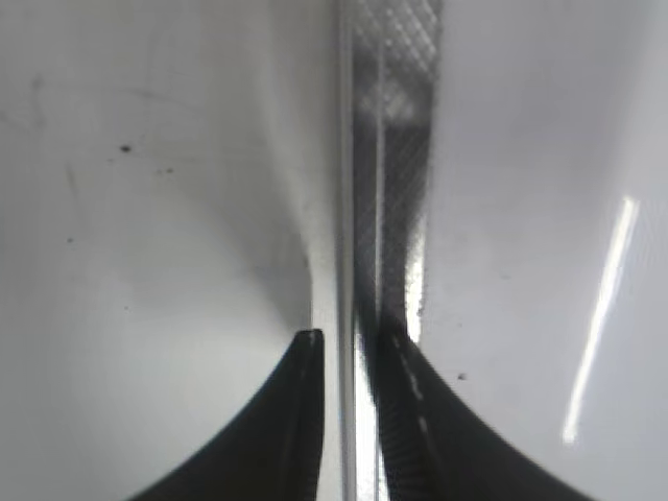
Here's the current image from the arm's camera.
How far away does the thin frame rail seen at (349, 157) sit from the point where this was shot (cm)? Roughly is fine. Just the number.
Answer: 9
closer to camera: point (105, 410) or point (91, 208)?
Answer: point (91, 208)
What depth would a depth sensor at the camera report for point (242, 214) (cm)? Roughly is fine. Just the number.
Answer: 9
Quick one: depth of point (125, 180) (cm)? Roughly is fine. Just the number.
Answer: 9
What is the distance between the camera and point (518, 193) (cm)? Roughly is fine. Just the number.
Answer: 9
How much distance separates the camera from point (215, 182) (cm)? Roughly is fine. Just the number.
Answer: 9
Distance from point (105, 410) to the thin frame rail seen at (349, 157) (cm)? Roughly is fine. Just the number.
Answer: 8
